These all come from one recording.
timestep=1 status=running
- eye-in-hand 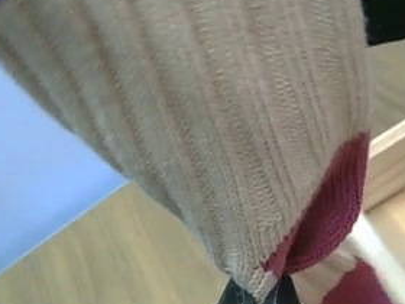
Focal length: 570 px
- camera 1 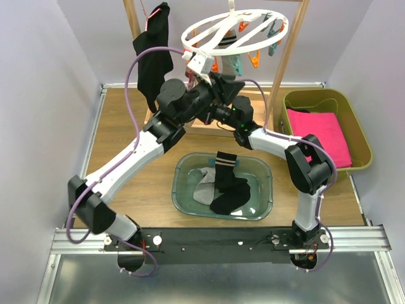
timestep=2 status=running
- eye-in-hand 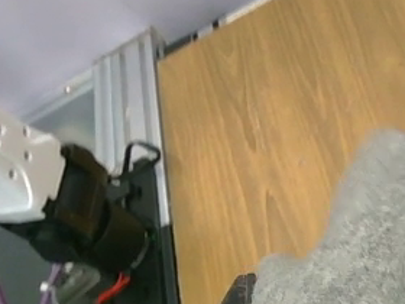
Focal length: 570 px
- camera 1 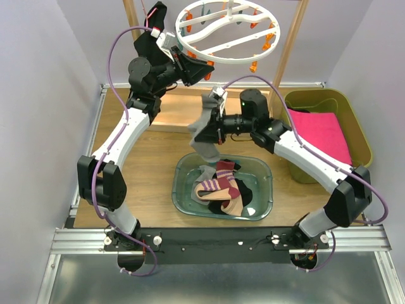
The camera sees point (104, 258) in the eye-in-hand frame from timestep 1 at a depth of 22.0 inches.
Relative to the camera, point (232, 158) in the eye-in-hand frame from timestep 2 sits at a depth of 22.1 inches.
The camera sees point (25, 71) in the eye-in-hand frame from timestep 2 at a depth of 30.7 inches.
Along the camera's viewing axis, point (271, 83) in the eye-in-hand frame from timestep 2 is 22.9 inches out.
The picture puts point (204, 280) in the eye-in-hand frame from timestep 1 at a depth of 18.5 inches.
